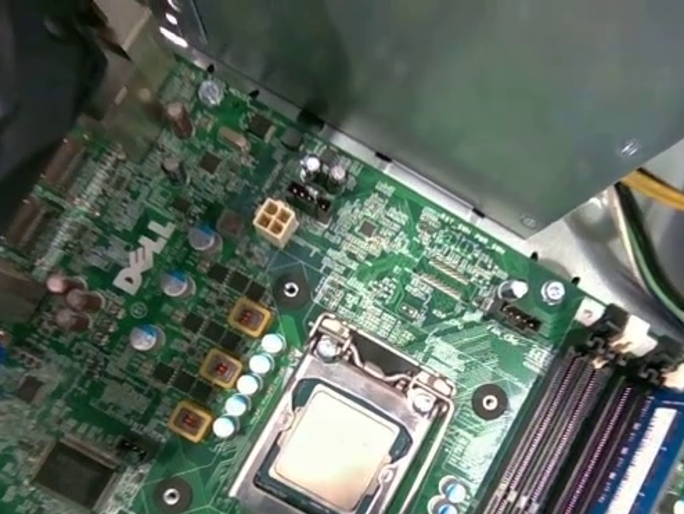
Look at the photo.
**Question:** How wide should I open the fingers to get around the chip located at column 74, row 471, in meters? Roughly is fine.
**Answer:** I'd say 0.02 m.

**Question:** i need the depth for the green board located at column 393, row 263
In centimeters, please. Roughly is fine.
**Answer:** That's 18 cm.

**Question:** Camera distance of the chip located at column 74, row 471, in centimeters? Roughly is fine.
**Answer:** About 17 cm.

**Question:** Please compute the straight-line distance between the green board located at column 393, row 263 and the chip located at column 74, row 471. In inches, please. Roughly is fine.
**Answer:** Roughly 5 in in a straight line.

